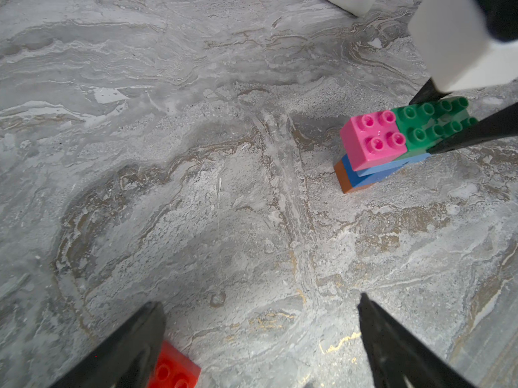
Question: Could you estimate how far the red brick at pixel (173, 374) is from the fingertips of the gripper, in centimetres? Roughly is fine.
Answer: 12 cm.

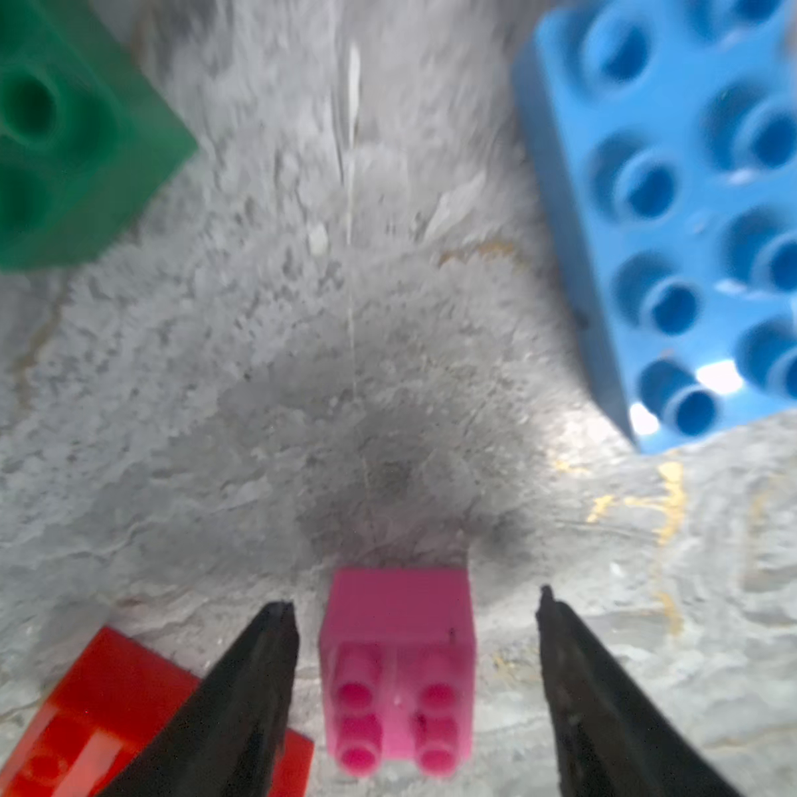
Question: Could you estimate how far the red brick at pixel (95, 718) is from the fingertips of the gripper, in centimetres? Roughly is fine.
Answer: 7 cm.

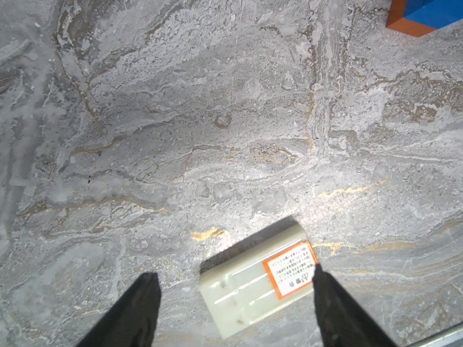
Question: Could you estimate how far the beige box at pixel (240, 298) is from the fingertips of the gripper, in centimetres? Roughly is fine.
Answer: 12 cm.

